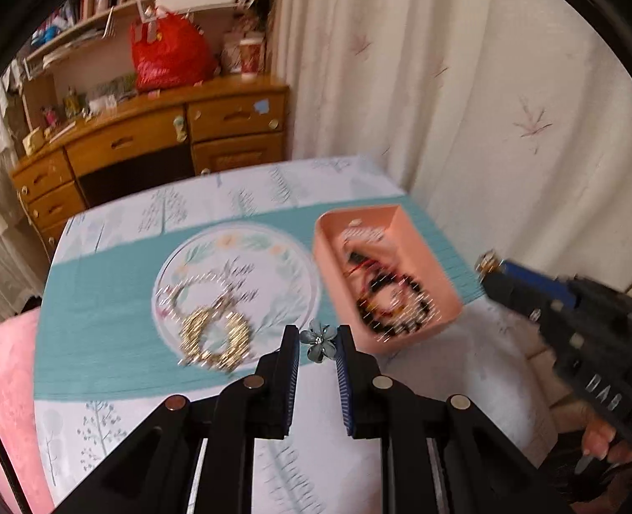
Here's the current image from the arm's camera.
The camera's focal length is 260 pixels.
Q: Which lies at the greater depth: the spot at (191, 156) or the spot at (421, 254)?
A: The spot at (191, 156).
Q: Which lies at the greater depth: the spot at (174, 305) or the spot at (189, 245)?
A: The spot at (189, 245).
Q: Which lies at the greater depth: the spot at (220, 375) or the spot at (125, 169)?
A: The spot at (125, 169).
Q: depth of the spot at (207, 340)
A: 24.0 centimetres.
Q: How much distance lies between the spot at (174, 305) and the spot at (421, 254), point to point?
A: 30.9 centimetres.
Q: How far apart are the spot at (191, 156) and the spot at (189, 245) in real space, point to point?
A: 64.9 centimetres.
